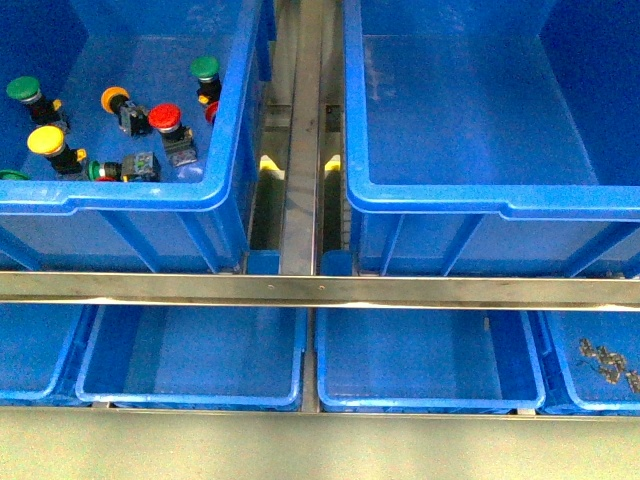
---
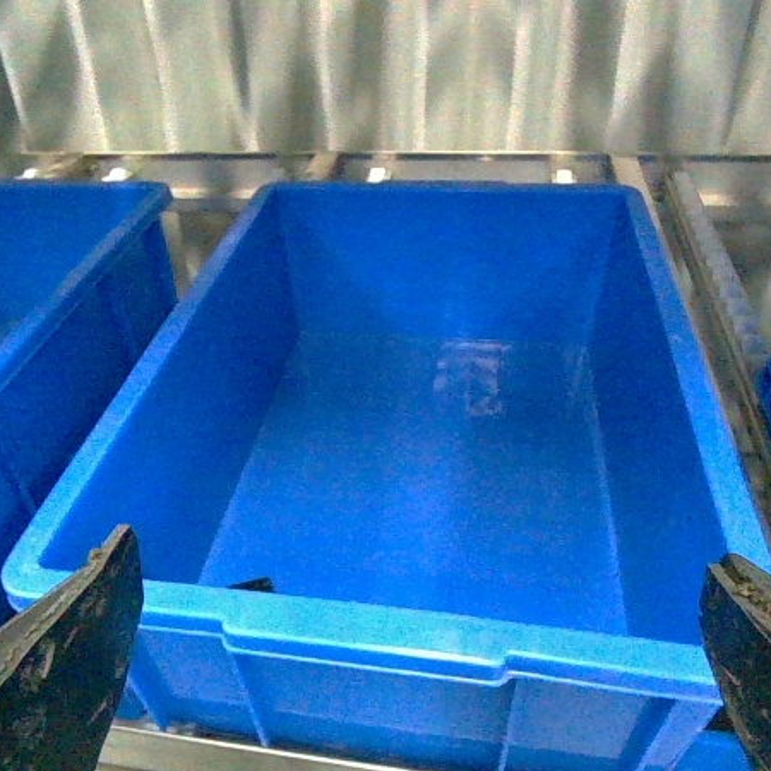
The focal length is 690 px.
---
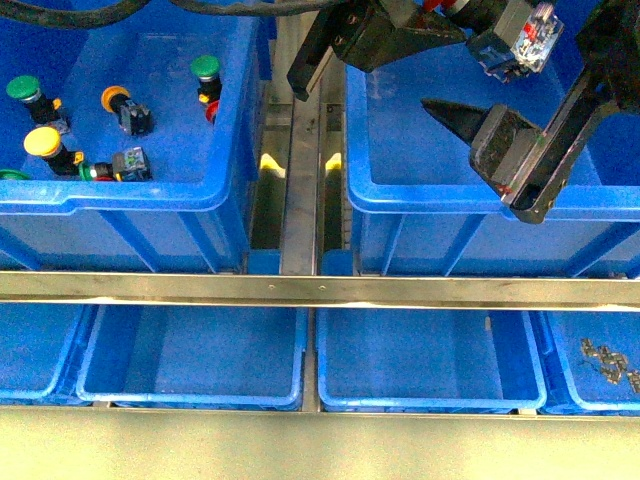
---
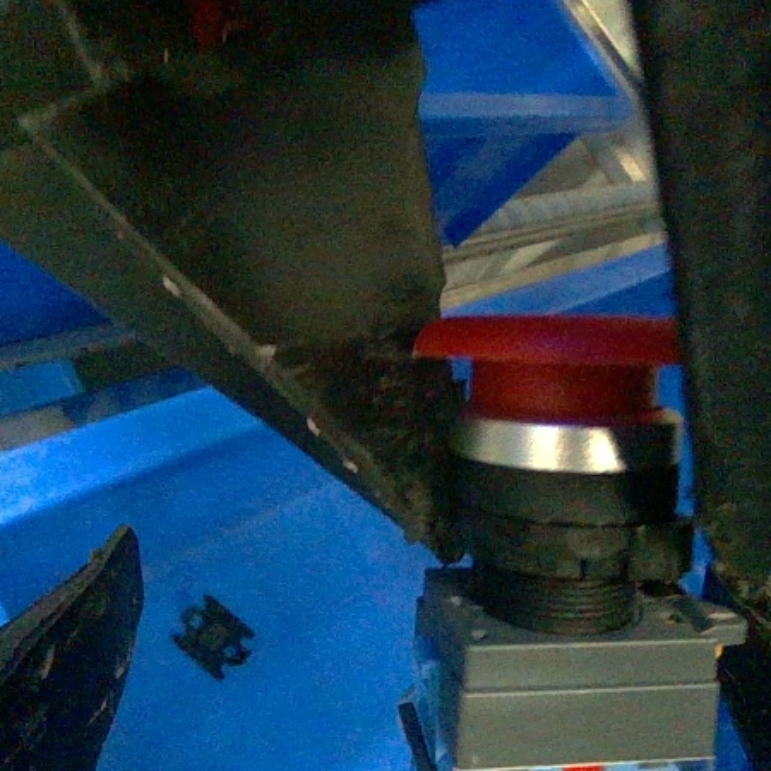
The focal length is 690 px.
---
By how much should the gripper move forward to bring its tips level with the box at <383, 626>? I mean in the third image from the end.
13.0 centimetres.
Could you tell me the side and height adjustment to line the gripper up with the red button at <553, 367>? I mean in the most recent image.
1.2 centimetres to the right / 3.9 centimetres up.
